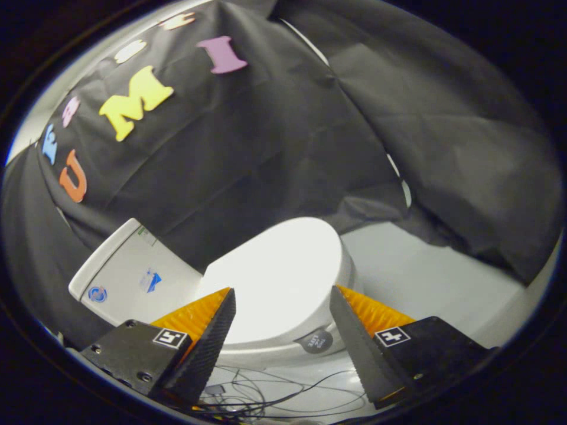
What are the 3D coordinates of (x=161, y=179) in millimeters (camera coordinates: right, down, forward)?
(-623, -194, 815)

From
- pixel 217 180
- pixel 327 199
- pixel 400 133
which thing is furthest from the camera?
pixel 327 199

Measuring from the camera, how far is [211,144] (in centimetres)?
80.5

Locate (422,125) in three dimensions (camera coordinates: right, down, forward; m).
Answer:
(0.469, -0.343, 0.446)

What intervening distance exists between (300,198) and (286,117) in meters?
0.516

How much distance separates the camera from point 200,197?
932 mm

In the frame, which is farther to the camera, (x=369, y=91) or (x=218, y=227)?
(x=218, y=227)

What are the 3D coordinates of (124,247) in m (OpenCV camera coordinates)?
(-0.447, 0.109, 0.383)

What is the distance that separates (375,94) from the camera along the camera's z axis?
507 millimetres

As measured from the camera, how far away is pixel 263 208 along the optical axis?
1061 mm

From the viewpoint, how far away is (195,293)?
499mm

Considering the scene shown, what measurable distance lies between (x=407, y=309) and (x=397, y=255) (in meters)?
0.291

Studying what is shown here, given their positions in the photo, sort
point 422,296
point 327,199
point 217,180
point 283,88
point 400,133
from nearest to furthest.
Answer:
point 422,296
point 400,133
point 283,88
point 217,180
point 327,199

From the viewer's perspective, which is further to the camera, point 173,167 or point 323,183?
point 323,183

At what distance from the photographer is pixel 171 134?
0.710 m

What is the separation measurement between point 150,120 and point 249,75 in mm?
530

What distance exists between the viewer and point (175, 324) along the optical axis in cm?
7.8

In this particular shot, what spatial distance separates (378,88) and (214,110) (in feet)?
2.299

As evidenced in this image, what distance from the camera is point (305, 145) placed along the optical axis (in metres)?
0.923

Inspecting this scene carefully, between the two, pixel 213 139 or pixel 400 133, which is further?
pixel 213 139

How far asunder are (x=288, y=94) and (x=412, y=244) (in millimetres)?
953

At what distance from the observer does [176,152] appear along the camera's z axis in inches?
30.31

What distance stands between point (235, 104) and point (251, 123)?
0.138 metres
